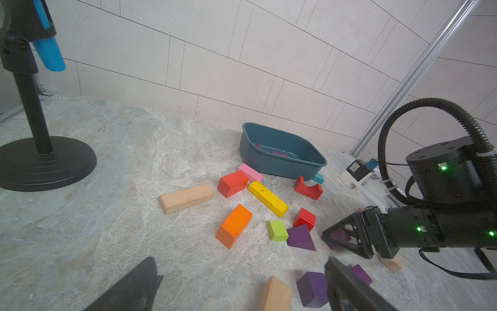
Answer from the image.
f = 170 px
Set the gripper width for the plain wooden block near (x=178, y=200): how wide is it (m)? About 0.032 metres, judging by the image.
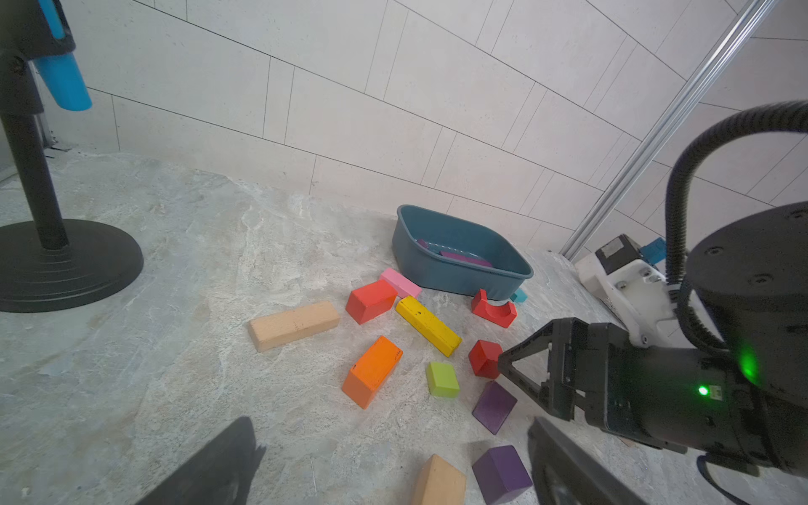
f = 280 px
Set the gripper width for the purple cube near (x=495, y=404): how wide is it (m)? About 0.036 metres, judging by the image.
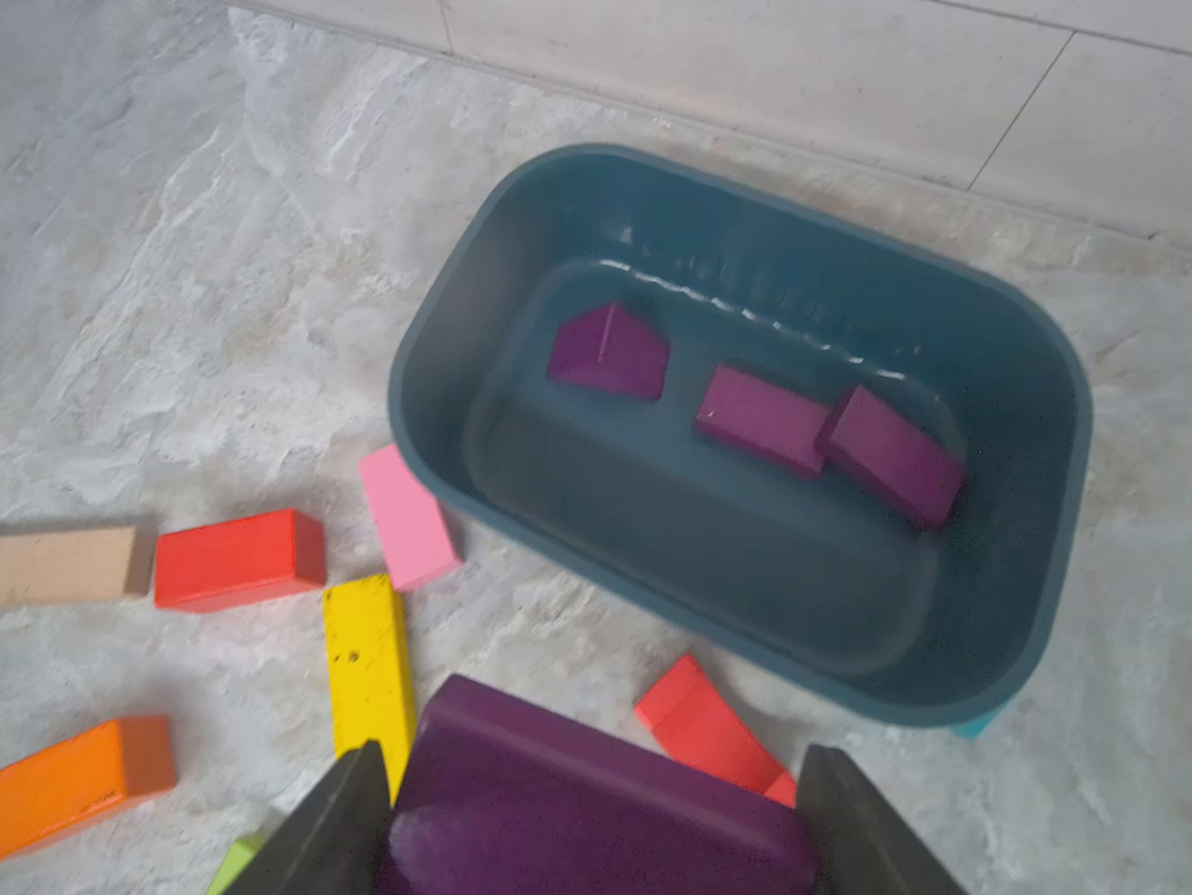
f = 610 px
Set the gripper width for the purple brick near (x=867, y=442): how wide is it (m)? About 0.032 metres, judging by the image.
